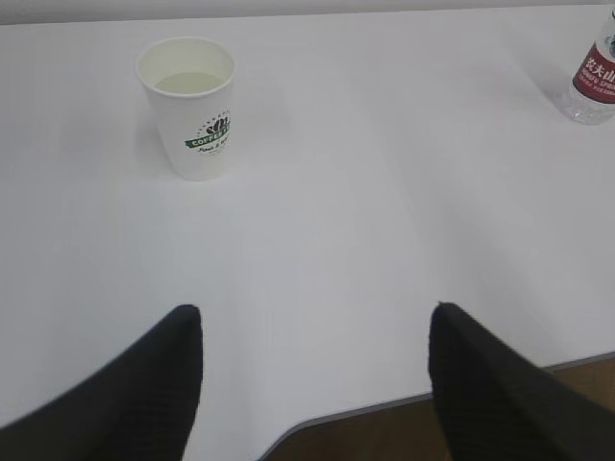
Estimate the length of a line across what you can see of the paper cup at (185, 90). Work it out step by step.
Actual size: about 13.4 cm
Opposite edges: (185, 37), (185, 179)
Size in pixels = 179 - 37 = 142 px
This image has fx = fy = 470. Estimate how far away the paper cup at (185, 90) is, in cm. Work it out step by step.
Depth = focal length * actual size / size in pixels = 470 * 13.4 / 142 = 44.4 cm
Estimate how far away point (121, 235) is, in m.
0.43
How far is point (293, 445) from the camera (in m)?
0.34
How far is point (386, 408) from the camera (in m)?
0.36
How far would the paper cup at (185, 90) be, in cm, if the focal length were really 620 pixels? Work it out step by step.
Depth = focal length * actual size / size in pixels = 620 * 13.4 / 142 = 58.5 cm
